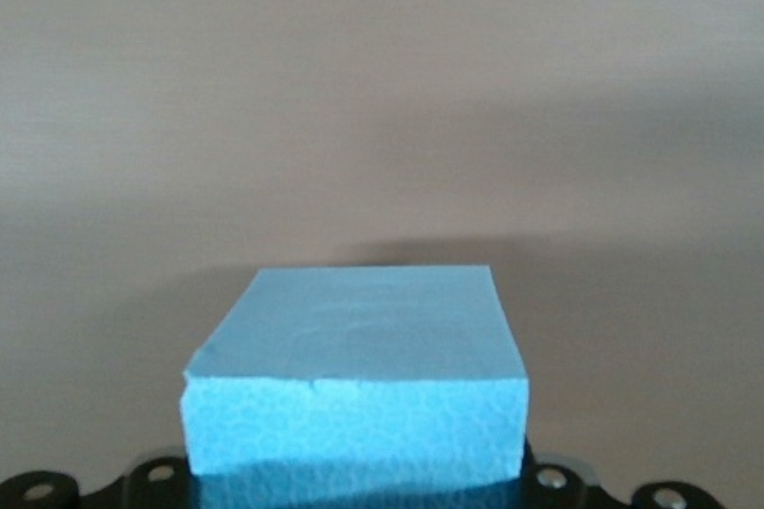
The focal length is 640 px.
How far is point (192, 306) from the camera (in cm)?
19.9
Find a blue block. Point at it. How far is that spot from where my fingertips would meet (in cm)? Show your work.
Where the fingertips would meet: pixel (372, 443), depth ≈ 16.4 cm
Blue block: pixel (354, 401), depth ≈ 11.2 cm
Forward = object depth − fingertip depth = 11.2 − 16.4 = -5.2 cm
Right of the fingertips ≈ 0.0 cm
Down from the fingertips ≈ -2.7 cm
Distance = √(forward² + right² + down²) = √((-5.2)² + 0.0² + (-2.7)²) = 5.9 cm
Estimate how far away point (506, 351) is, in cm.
12.4
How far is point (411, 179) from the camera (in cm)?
19.8
